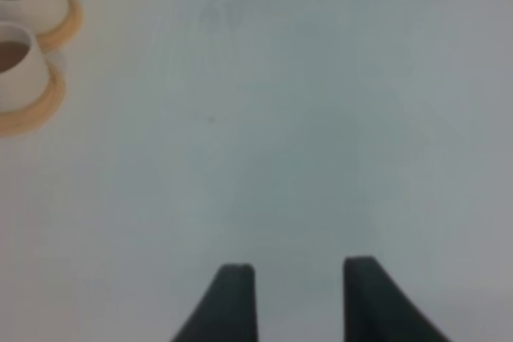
Q: How far past the fingertips, in the pointing direction, is the orange saucer @ 10,116 in inches? Number only.
A: 12.7
Q: how far sideways is the orange saucer @ 10,116 from the tool tip
Answer in inches. Number only. Use signs: + is left.
A: 6.9
